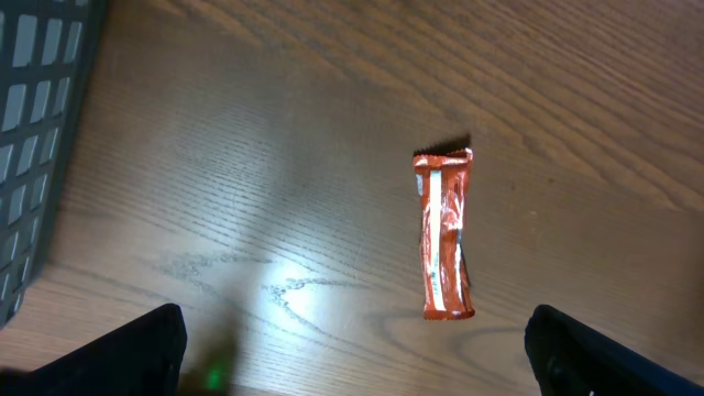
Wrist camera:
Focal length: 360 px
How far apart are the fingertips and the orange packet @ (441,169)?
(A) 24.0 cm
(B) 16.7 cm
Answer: A
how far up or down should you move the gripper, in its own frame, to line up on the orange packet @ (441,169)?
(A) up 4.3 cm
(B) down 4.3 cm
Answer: B
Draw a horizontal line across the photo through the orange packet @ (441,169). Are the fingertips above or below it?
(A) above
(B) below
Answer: B
